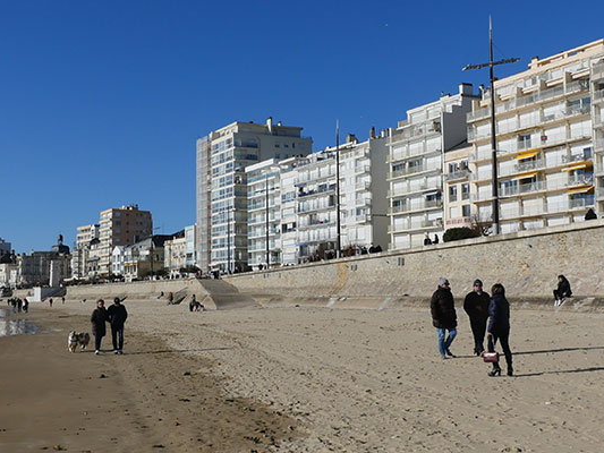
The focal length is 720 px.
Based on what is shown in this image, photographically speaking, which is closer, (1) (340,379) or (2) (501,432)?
(2) (501,432)

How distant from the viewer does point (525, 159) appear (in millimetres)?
62159

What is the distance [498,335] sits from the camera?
475 inches

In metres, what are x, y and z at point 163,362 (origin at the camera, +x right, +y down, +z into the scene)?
(-3.29, 3.25, 16.85)

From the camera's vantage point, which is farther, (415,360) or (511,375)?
(415,360)

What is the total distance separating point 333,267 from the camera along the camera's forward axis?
48.5 metres

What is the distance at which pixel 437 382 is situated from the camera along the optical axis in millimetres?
11649

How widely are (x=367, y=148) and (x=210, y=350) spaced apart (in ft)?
206

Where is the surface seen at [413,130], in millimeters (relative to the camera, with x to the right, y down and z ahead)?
(11218, -9732, 73689)

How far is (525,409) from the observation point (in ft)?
30.0

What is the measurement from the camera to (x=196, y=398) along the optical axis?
1127 cm

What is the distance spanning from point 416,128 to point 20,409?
65.7m

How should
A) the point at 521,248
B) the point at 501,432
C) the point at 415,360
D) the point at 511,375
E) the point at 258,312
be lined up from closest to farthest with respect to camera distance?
the point at 501,432 → the point at 511,375 → the point at 415,360 → the point at 521,248 → the point at 258,312

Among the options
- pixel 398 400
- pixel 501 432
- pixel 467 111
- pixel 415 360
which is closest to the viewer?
pixel 501 432

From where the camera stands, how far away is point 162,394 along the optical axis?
1181cm

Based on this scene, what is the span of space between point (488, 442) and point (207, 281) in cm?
5968

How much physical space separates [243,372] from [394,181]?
6219 centimetres

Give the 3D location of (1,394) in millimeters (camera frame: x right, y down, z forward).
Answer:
(-5389, 3022, 12546)

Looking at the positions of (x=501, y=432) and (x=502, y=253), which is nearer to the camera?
(x=501, y=432)

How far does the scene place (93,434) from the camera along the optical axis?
8.70 m

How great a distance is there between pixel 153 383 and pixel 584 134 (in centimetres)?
5209

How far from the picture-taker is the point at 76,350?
20970 millimetres

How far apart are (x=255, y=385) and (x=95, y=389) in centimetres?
300
